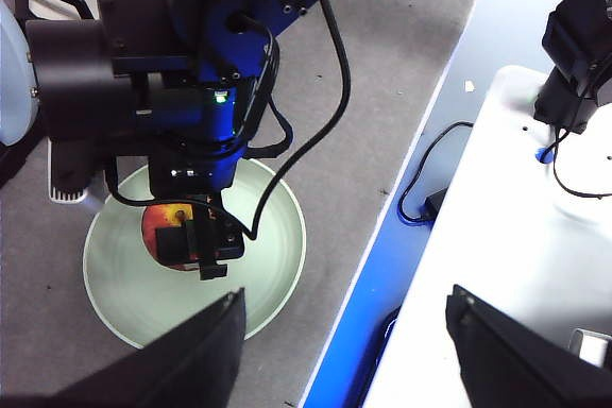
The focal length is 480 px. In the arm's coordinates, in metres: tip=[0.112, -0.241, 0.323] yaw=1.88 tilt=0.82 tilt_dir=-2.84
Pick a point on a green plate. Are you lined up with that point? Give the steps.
Green plate: at (140, 296)
Spot straight below the gripper: (346, 399)
Gap right in the picture ~ -0.187 m
Gap up in the picture ~ 0.088 m
Picture right, in the arm's axes = (cos(yaw), sin(yaw)) = (cos(1.88), sin(1.88)) = (-0.304, 0.953)
Picture up, in the arm's axes = (-sin(yaw), cos(yaw)) = (-0.953, -0.304)
Move = gap right * picture right + gap up * picture up = -0.187 * (-0.304, 0.953) + 0.088 * (-0.953, -0.304) = (-0.027, -0.205) m
New position = tip + move = (0.112, -0.241) + (-0.027, -0.205) = (0.085, -0.446) m
Length of the move = sqrt((-0.027)**2 + (-0.205)**2) = 0.207 m
Lined up (within 0.02 m)? 0.207 >= 0.02, so no
